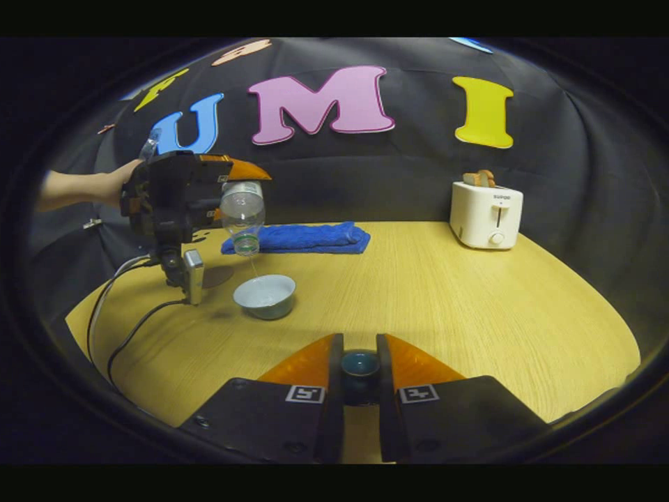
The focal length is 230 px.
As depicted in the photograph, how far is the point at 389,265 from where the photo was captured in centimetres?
41.8

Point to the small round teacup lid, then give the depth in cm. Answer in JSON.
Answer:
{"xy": [359, 364], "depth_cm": 10.6}

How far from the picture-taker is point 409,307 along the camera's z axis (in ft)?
0.945

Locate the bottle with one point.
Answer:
(242,213)

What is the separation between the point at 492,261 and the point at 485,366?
0.293 metres

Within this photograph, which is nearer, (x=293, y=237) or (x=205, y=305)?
(x=205, y=305)

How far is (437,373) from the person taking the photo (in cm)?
8.1

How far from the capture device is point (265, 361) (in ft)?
0.702

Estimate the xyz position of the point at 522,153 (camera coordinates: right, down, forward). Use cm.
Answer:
(51.1, -33.4, 42.6)

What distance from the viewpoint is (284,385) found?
71mm

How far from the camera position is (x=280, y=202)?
689 millimetres

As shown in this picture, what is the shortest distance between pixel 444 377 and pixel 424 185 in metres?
0.610

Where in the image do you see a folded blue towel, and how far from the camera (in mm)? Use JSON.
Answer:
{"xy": [298, 238], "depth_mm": 534}

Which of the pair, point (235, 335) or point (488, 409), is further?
point (235, 335)

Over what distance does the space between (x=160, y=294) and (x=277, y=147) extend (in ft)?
1.700

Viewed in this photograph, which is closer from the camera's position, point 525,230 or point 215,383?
point 215,383

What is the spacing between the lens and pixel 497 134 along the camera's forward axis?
420 millimetres

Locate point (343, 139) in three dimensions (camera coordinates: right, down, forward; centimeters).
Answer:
(1.9, -33.6, 54.0)

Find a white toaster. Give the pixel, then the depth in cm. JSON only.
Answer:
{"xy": [486, 215], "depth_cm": 38.1}

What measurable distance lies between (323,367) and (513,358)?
0.708ft

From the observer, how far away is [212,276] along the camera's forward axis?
43.8 cm
